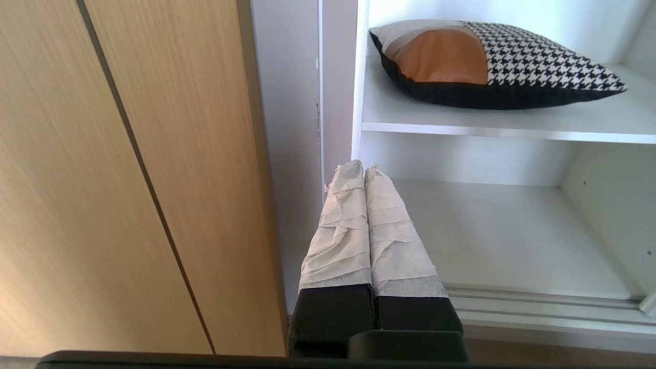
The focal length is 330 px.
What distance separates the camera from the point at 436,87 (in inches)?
25.01

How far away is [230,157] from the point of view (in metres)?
0.436

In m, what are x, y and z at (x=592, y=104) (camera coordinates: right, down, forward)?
(0.569, -0.180, 0.719)

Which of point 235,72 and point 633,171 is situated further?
point 633,171

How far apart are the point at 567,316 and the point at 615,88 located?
55.5cm

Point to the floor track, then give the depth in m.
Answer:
(538, 303), 0.854 m

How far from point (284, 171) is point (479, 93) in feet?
1.314

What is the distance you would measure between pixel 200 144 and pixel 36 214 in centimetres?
31.5

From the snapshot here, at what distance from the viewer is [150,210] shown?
1.640ft

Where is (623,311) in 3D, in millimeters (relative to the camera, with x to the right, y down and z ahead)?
(738, 312, 834)

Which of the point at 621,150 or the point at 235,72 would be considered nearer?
the point at 235,72

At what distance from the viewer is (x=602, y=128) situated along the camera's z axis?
2.071ft

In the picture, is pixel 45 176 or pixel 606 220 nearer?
pixel 45 176

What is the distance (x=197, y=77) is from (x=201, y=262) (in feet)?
1.049

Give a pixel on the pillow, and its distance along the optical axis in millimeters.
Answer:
(492, 61), 636 millimeters

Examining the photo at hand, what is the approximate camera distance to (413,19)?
3.068ft

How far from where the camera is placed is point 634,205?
875 millimetres

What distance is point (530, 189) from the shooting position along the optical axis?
1.206 metres

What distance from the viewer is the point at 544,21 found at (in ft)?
3.010
